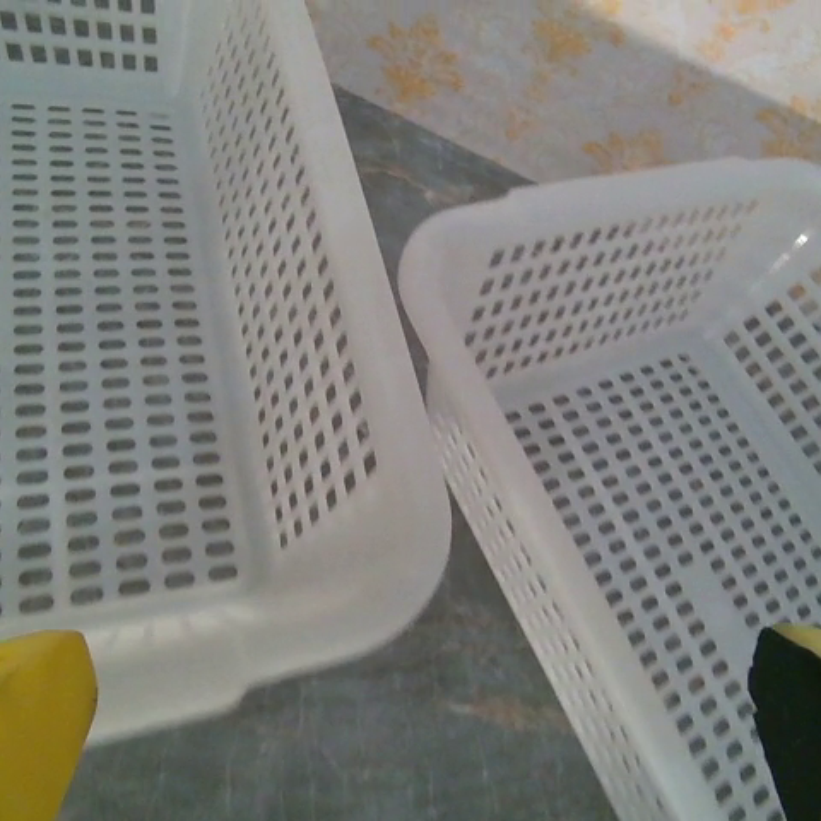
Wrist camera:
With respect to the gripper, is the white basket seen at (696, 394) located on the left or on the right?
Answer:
right
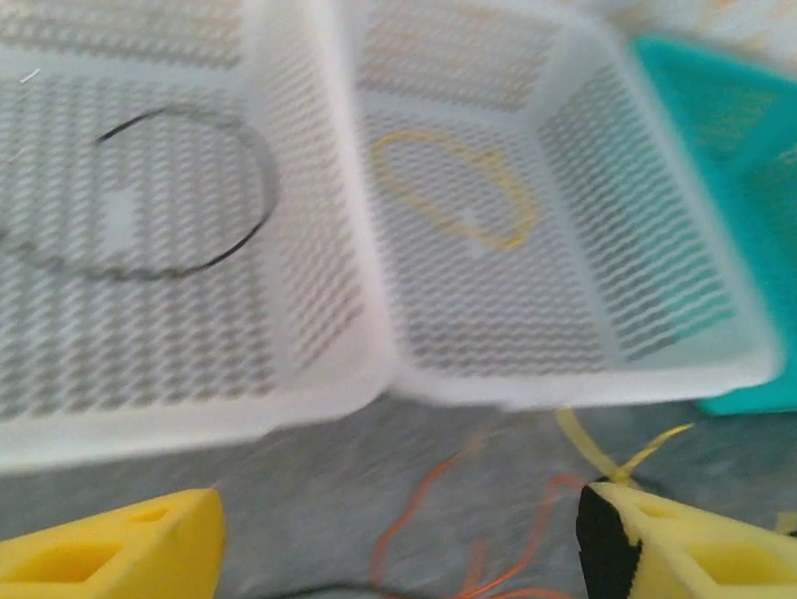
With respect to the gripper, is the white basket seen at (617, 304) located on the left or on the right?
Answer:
right
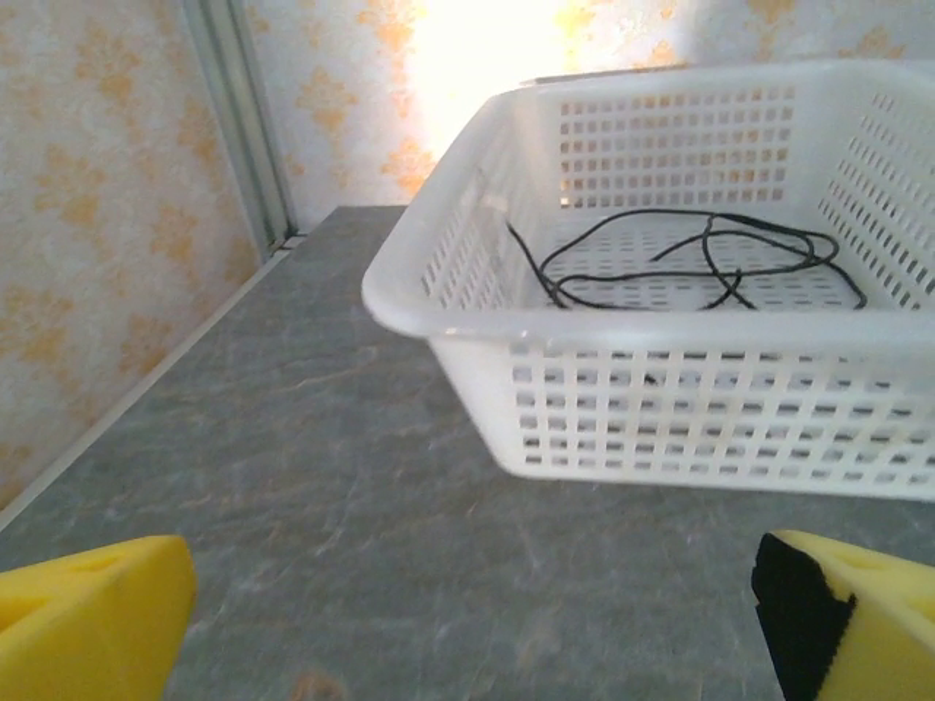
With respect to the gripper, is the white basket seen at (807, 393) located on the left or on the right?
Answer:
right
